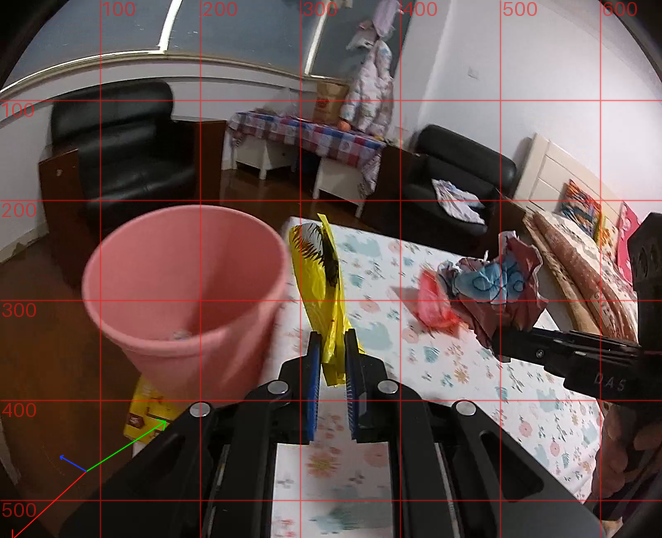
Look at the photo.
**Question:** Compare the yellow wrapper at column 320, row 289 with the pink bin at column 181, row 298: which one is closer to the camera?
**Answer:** the yellow wrapper

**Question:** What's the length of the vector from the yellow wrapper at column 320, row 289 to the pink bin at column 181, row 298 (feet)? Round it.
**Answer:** 1 foot

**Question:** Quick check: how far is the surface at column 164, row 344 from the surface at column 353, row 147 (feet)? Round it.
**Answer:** 5 feet

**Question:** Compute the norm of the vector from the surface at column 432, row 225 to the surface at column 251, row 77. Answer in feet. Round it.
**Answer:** 6 feet

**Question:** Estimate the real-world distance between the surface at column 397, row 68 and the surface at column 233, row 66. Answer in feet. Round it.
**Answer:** 4 feet

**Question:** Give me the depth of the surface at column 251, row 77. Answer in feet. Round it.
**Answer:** 5 feet

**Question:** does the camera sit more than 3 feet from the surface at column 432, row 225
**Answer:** yes

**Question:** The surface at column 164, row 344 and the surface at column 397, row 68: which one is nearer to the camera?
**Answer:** the surface at column 164, row 344

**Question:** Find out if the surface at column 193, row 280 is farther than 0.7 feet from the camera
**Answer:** yes

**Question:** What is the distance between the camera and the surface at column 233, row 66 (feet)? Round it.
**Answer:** 4 feet

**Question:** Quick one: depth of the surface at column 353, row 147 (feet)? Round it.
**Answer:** 5 feet

